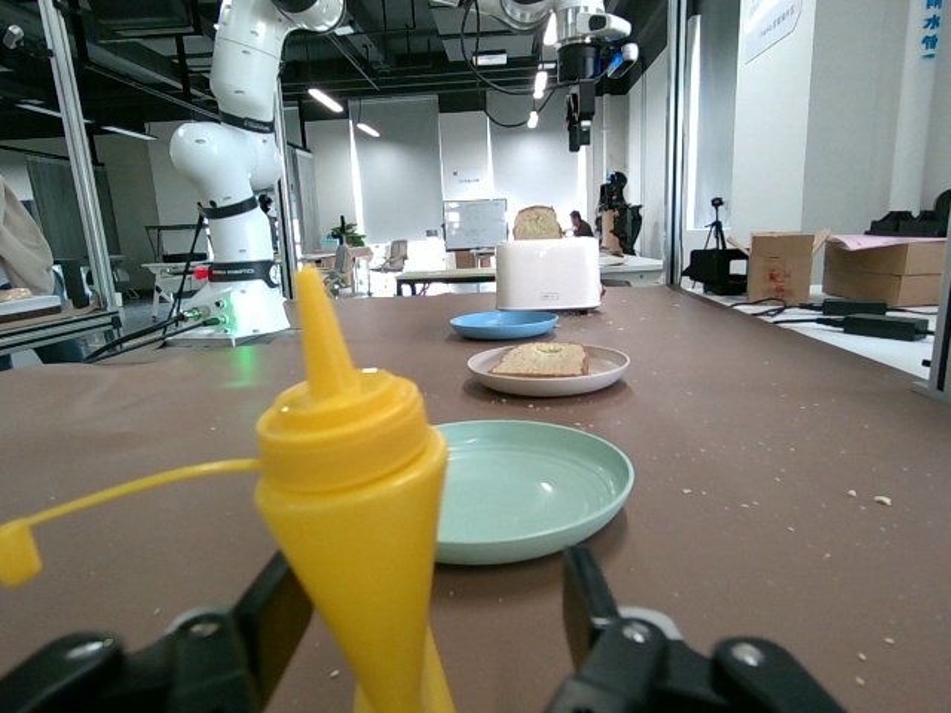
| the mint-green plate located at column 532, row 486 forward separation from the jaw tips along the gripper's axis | 9 inches. |
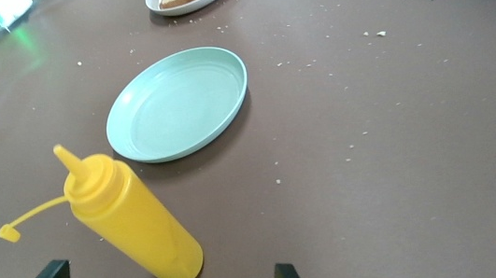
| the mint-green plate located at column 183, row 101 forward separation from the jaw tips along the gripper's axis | 13 inches. |
